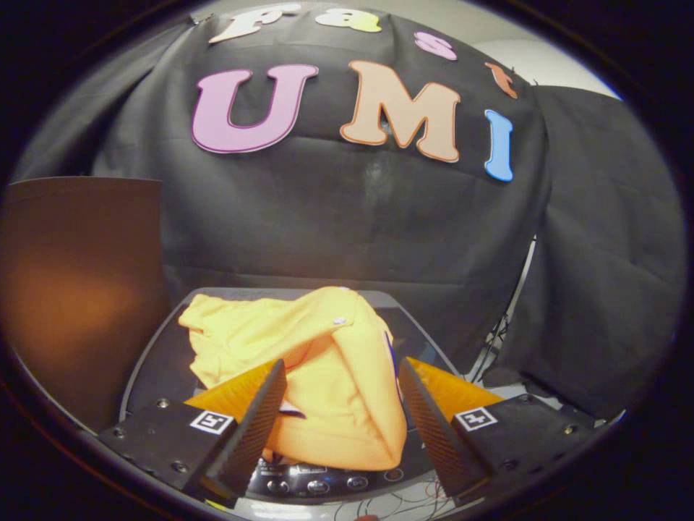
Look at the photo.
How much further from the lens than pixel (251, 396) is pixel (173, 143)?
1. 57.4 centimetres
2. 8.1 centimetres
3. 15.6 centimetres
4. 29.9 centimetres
4. 29.9 centimetres

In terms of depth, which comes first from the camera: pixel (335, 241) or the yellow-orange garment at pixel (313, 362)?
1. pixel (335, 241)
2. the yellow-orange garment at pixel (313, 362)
2. the yellow-orange garment at pixel (313, 362)

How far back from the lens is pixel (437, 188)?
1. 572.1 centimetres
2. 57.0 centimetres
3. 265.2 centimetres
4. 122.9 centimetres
2. 57.0 centimetres

